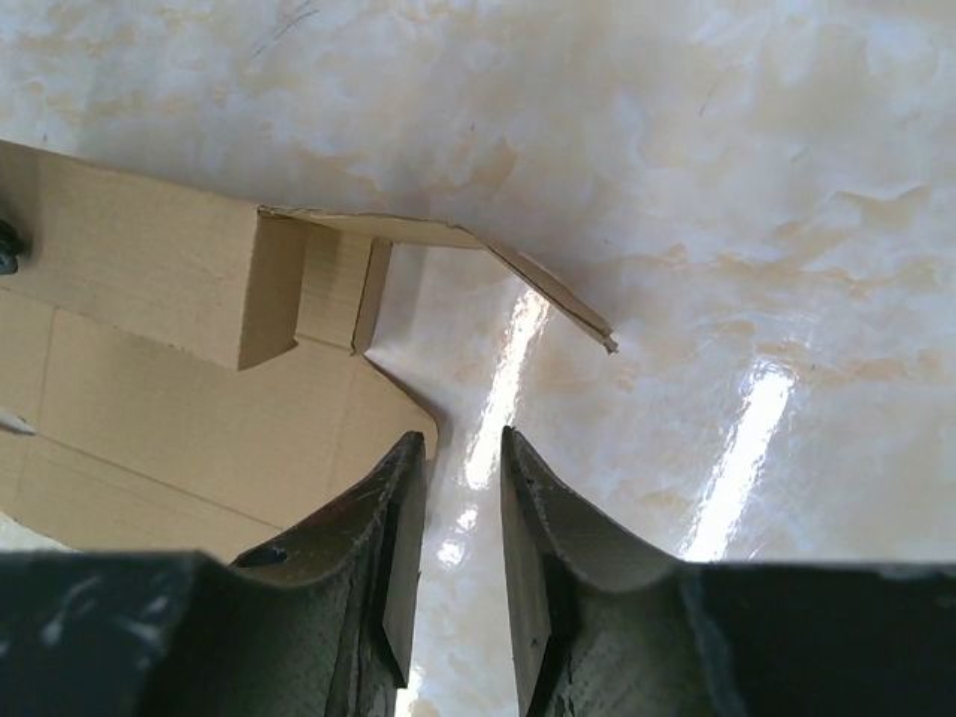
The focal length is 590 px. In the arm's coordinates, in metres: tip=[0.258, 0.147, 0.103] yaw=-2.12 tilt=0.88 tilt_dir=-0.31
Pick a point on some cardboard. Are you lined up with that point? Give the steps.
Cardboard: pixel (154, 287)
Where the gripper would land if it went straight down: (526, 407)
Error right in the picture ~ -0.101 m
Error up in the picture ~ 0.041 m
Picture right, in the arm's axes = (cos(yaw), sin(yaw)) = (cos(-2.12), sin(-2.12)) = (-0.522, -0.853)
Picture up, in the arm's axes = (-sin(yaw), cos(yaw)) = (0.853, -0.522)
Move = error right * picture right + error up * picture up = -0.101 * (-0.522, -0.853) + 0.041 * (0.853, -0.522) = (0.088, 0.065) m
Target = tip + move = (0.258, 0.147) + (0.088, 0.065) = (0.346, 0.212) m
Distance to move = sqrt(0.088**2 + 0.065**2) = 0.109 m
Lined up (within 0.02 m)? 0.109 >= 0.02, so no
